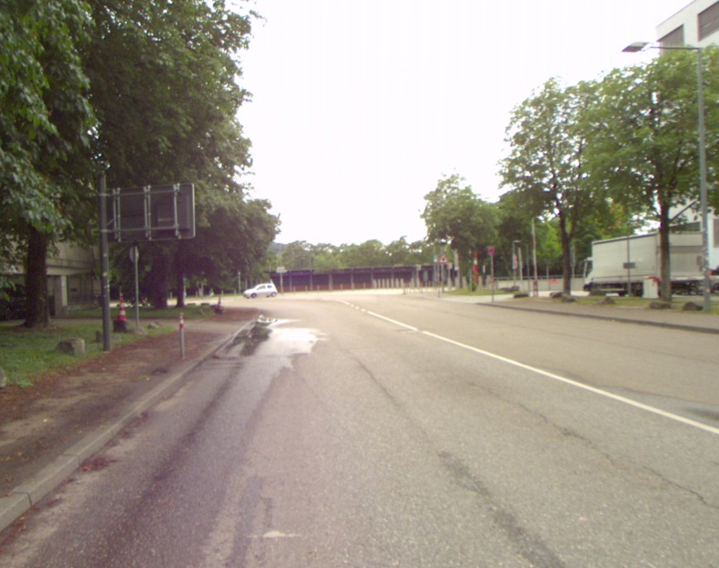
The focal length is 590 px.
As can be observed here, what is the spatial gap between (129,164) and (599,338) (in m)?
14.8

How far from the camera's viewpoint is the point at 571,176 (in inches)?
1312

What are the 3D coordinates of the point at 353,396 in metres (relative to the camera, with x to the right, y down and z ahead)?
(-0.16, 1.70, 8.93)

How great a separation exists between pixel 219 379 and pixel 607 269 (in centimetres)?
3191

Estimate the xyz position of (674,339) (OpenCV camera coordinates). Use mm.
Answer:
(7348, 1342, 15055)

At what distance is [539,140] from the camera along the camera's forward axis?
2988 centimetres

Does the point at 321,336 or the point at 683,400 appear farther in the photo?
the point at 321,336

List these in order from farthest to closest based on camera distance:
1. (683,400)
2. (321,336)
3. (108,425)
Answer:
(321,336) > (683,400) > (108,425)

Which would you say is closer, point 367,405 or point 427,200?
point 367,405

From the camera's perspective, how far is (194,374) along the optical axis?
36.6 feet

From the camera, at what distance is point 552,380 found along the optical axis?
32.6 ft

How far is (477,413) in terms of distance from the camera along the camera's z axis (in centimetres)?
774

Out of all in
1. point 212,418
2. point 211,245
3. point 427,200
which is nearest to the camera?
point 212,418

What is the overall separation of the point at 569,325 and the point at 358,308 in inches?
686

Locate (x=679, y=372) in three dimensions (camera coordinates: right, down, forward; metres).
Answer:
(5.20, 1.47, 10.49)

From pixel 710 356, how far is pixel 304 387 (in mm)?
7906

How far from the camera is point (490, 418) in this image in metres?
7.47

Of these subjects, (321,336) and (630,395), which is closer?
(630,395)

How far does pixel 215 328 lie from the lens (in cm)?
2305

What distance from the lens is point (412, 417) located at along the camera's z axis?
7.54 metres

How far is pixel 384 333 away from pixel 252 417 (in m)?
12.3

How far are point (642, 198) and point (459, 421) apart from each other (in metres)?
20.6

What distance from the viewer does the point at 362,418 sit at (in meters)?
7.52
